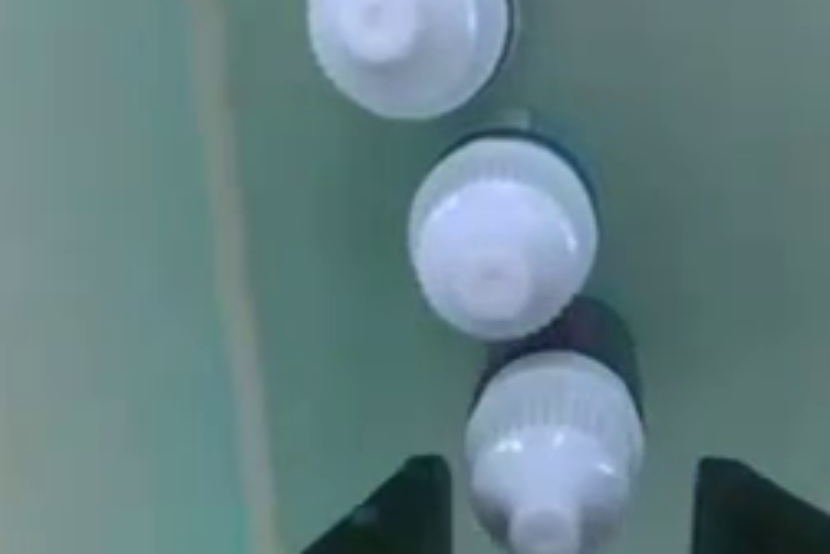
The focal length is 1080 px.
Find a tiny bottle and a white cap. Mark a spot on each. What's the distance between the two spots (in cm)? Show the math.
Tiny bottle: at (502, 209), depth ~ 9.0 cm
White cap: at (406, 1), depth ~ 8.4 cm
Difference across the image ~ 1.7 cm
Depth difference = 9.0 - 8.4 = 0.6 cm
Straight-line distance = sqrt(difference across the image**2 + depth difference**2) = sqrt(1.7**2 + 0.6**2) = 1.8 cm
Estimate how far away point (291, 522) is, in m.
0.15
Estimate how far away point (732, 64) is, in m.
0.12
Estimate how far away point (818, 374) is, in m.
0.14
